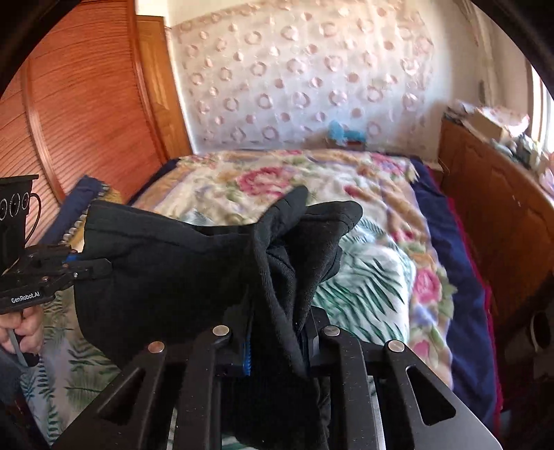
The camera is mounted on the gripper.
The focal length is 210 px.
Operator: Give me the depth of the floral blanket at (263, 180). Give it in metres. Answer in a sentence.
Robot: The estimated depth of the floral blanket at (263, 180) from the camera is 0.97 m.
Operator: How much deeper does point (297, 115) sit in the image than point (408, 219)? Give it in metres. Answer in a sentence.
Robot: The distance from the camera to point (297, 115) exceeds that to point (408, 219) by 1.02 m.
Operator: Estimate depth: point (205, 65). Give it in metres. Tell me briefly.
Robot: The distance from the camera to point (205, 65) is 1.45 m.
Operator: Work out how far the blue toy at (343, 133) is from the camera's viewpoint. Give it in metres. Answer in a sentence.
Robot: The scene depth at the blue toy at (343, 133) is 1.56 m.
Operator: How much is the distance from the floral blanket at (263, 180) to the blue toy at (343, 133)? Give it in metres. Answer in a sentence.
Robot: The straight-line distance between the floral blanket at (263, 180) and the blue toy at (343, 133) is 1.02 m.
Operator: Which lies at a shorter distance from the camera: point (237, 343) or point (231, 152)? Answer in a sentence.
Robot: When point (237, 343) and point (231, 152) are compared by distance to the camera, the closer is point (237, 343).
